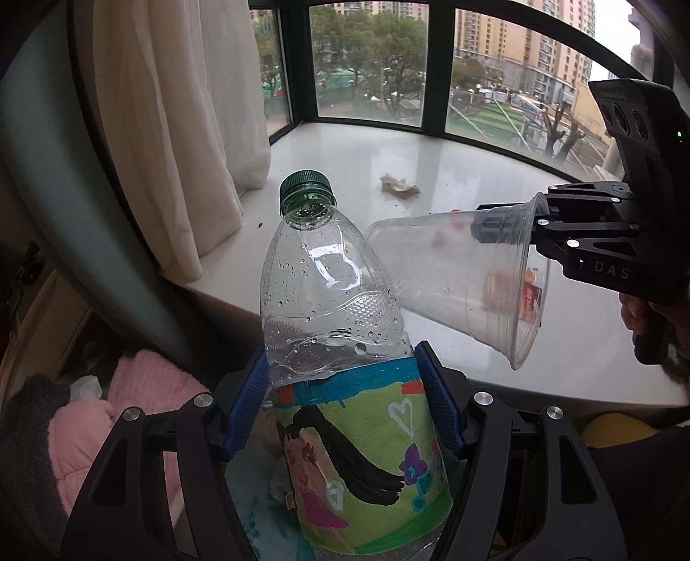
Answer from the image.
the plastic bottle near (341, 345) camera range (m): 0.086
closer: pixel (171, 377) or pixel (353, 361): pixel (353, 361)
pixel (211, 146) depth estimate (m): 0.338
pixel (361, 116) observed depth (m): 0.831
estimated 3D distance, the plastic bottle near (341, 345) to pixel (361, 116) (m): 0.970
